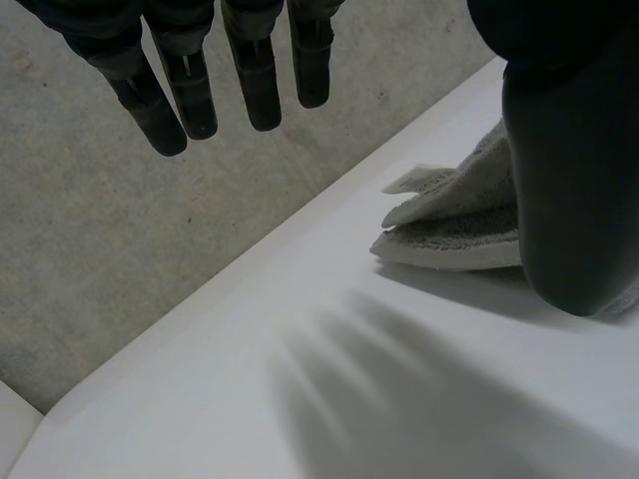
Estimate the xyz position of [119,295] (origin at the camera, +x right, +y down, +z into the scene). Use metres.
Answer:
(-0.323, 0.085, 0.626)

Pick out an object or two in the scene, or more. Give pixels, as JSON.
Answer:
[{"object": "towel", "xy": [454, 225]}]

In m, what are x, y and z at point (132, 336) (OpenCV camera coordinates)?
(-0.308, 0.154, 0.638)

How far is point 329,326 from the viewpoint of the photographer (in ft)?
1.026

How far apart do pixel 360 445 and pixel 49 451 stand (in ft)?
1.467

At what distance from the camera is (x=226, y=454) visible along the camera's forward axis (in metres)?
0.254

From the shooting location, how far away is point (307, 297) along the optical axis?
383 mm

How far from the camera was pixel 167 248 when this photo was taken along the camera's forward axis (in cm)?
64.3

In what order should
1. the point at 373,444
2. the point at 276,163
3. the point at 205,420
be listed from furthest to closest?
1. the point at 276,163
2. the point at 205,420
3. the point at 373,444

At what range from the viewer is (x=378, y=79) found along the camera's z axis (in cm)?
73.5

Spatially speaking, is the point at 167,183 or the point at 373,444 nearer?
the point at 373,444

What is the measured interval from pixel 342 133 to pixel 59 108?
45.1cm

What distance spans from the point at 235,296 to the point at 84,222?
0.924 ft

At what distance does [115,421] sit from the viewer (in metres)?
0.411

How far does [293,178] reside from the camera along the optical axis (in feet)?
2.302

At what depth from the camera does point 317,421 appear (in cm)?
23.0

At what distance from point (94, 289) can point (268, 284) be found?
1.054 feet

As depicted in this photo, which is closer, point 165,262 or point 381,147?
point 165,262
